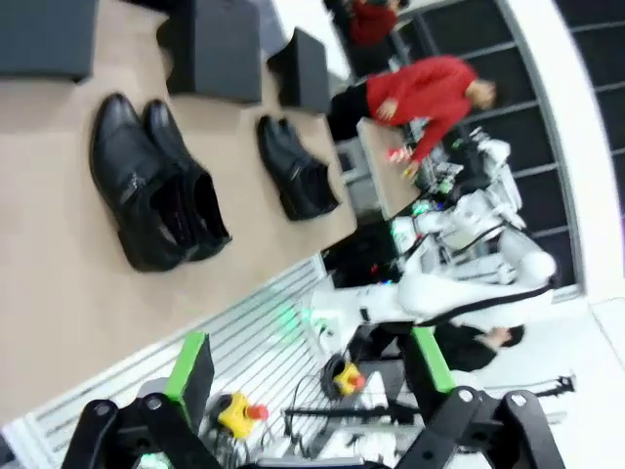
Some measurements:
> I need to know which of the surface at <590, 92> and the surface at <389, 96> is farther from the camera. Use a full sentence.
Between the surface at <590, 92> and the surface at <389, 96>, the more distant from the lens is the surface at <590, 92>.
> What's the 3D distance the surface at <275, 230> to the surface at <590, 92>? Use a full sentence.
The distance separating the surface at <275, 230> and the surface at <590, 92> is roughly 448 cm.
> How far is the surface at <19, 190> from the surface at <538, 344>? Use a full sentence.
The surface at <19, 190> and the surface at <538, 344> sit about 432 cm from each other.
